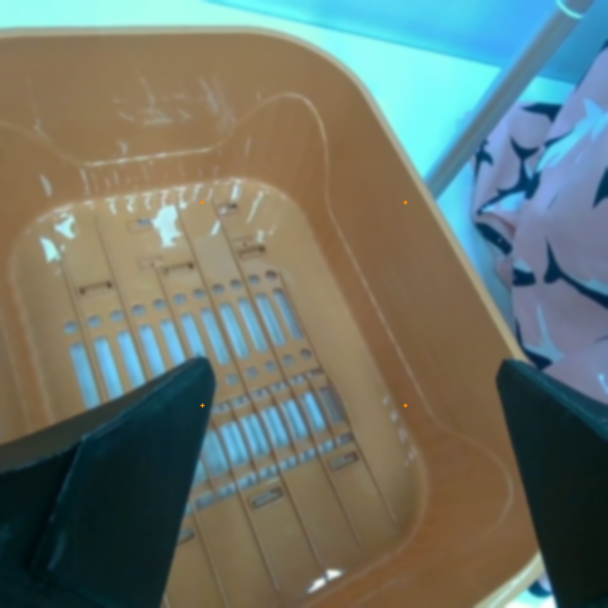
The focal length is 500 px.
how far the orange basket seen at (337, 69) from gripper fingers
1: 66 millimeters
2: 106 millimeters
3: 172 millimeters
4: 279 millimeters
4
